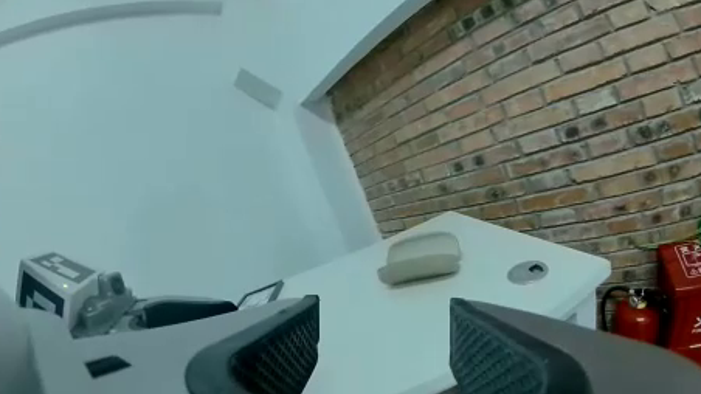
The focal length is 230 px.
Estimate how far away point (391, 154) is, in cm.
96.3
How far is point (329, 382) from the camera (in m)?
0.264
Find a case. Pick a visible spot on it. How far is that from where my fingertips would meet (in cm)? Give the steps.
Where the fingertips would meet: pixel (361, 293), depth ≈ 10.7 cm
Case: pixel (419, 259), depth ≈ 42.4 cm
Forward = object depth - fingertip depth = 42.4 - 10.7 = 31.7 cm
Right of the fingertips ≈ 8.9 cm
Down from the fingertips ≈ 9.1 cm
Distance = sqrt(forward^2 + right^2 + down^2) = sqrt(31.7^2 + 8.9^2 + 9.1^2) = 34.2 cm
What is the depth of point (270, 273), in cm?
89.6
